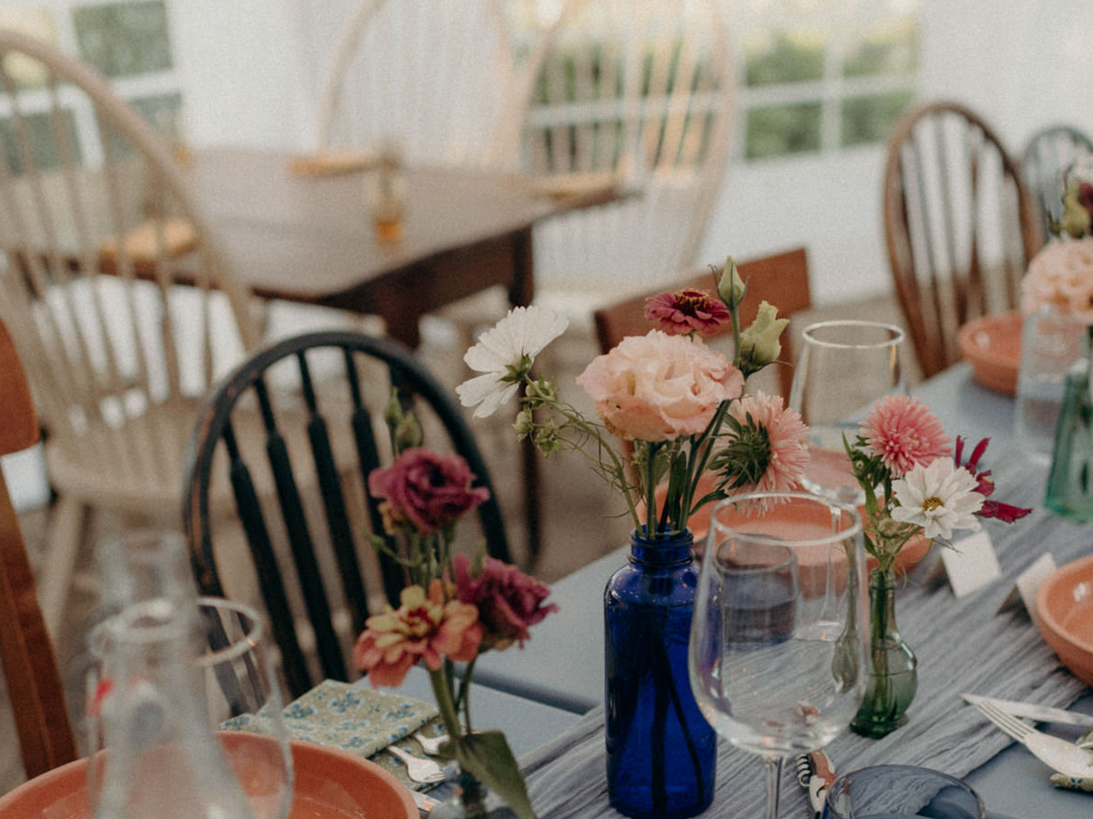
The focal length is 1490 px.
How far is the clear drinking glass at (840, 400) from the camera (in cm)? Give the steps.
Edge pixels: (863, 320), (827, 496)
Real size ≈ 15.4 cm
Apparent size = √((863 - 827)² + (496 - 320)²) = 180 px
Distance = focal length · real size / apparent size = 1490 · 15.4 / 180 = 127.5 cm
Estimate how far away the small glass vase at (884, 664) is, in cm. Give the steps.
Edge pixels: (893, 577), (871, 737)
Real size ≈ 11.6 cm
Apparent size = √((893 - 871)² + (737 - 577)²) = 162 px
Distance = focal length · real size / apparent size = 1490 · 11.6 / 162 = 106.7 cm
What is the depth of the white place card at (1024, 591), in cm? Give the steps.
Edge pixels: (1050, 553), (1026, 611)
Real size ≈ 5.4 cm
Apparent size = √((1050 - 1026)² + (611 - 553)²) = 63 px
Distance = focal length · real size / apparent size = 1490 · 5.4 / 63 = 127.7 cm
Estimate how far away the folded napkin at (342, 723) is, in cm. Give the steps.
Edge pixels: (221, 727), (436, 708)
Real size ≈ 15.6 cm
Apparent size = √((436 - 221)² + (727 - 708)²) = 216 px
Distance = focal length · real size / apparent size = 1490 · 15.6 / 216 = 107.6 cm
